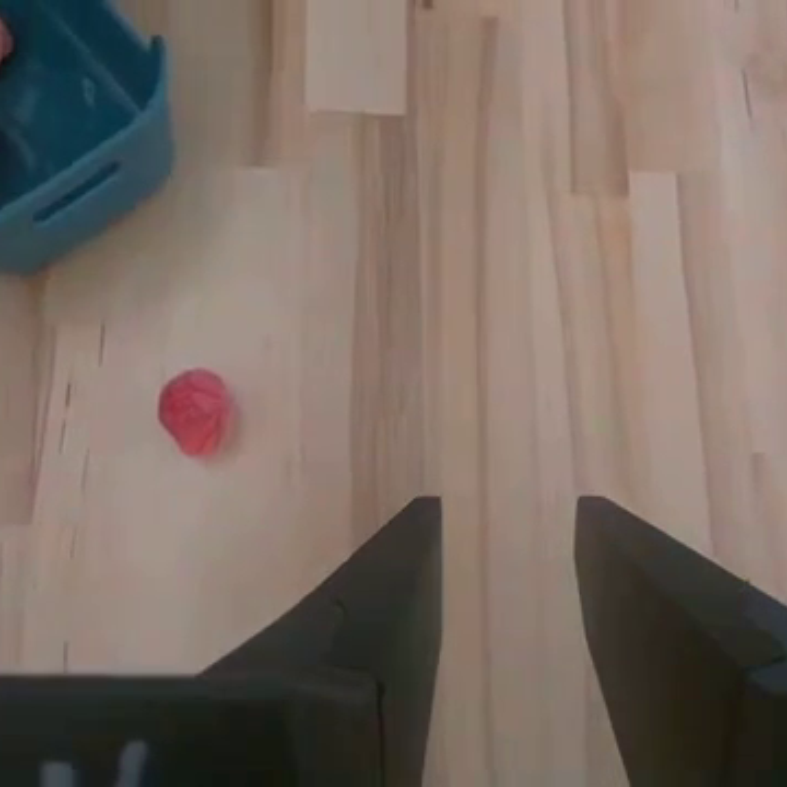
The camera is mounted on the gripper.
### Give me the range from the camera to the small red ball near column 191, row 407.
Around 24 centimeters.

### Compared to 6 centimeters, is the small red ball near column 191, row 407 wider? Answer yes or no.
No.

